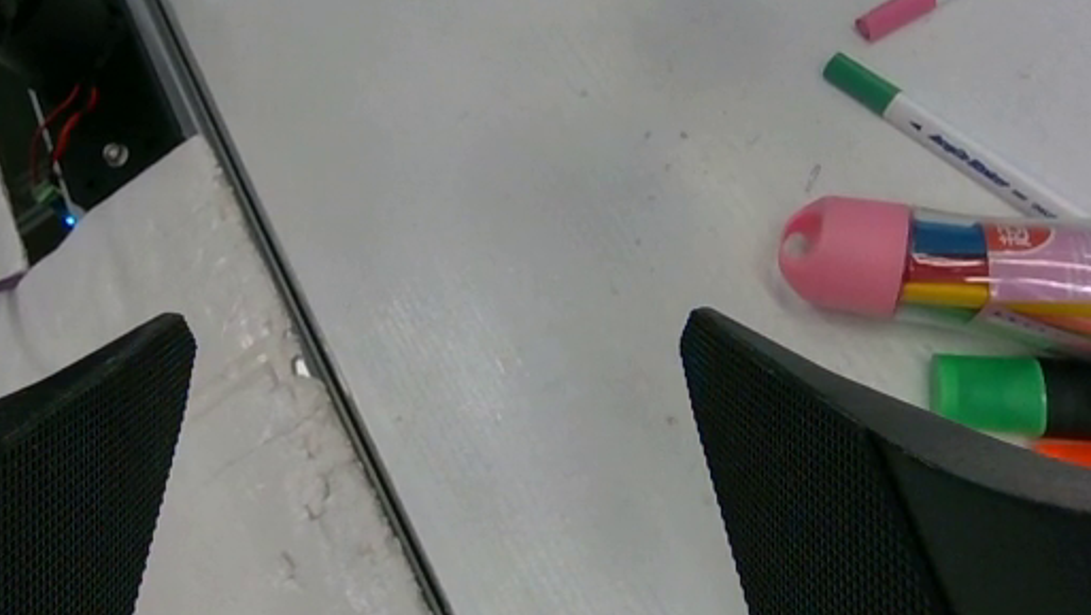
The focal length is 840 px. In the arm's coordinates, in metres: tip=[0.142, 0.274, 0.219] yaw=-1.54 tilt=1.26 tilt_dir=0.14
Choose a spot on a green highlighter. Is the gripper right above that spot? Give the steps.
Green highlighter: at (1002, 390)
Spot straight below the gripper: (611, 434)
Error right in the image ≈ 0.136 m
Error up in the image ≈ 0.009 m
Image right, in the arm's axes = (cos(yaw), sin(yaw)) = (cos(-1.54), sin(-1.54)) = (0.031, -1.000)
Image up, in the arm's axes = (-sin(yaw), cos(yaw)) = (1.000, 0.031)
Move = error right × image right + error up × image up = 0.136 × (0.031, -1.000) + 0.009 × (1.000, 0.031) = (0.013, -0.136) m
Target = tip + move = (0.142, 0.274) + (0.013, -0.136) = (0.155, 0.138) m
Length of the move = √(0.013² + (-0.136)²) = 0.137 m
Lined up (within 0.02 m)? 0.137 ≥ 0.02, so no
